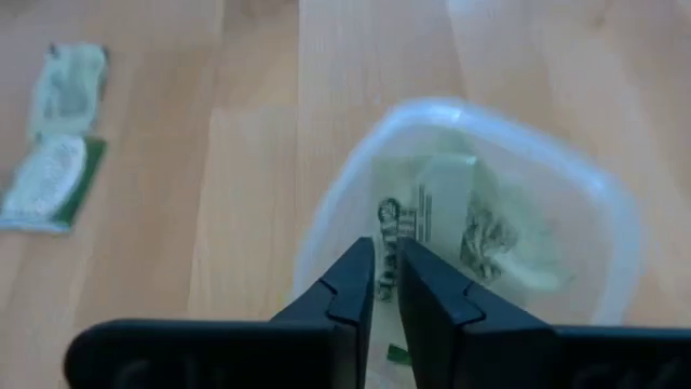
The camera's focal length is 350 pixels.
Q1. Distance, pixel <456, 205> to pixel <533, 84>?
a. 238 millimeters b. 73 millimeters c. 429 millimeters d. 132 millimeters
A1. d

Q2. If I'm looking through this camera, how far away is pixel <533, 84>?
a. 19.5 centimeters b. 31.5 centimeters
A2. a

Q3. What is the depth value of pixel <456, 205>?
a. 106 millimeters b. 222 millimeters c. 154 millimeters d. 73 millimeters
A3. a

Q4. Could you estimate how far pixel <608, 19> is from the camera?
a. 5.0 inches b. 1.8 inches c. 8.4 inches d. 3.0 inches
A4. c

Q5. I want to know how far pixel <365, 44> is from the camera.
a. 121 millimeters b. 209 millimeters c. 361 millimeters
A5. b

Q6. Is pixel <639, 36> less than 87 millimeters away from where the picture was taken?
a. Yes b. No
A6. b

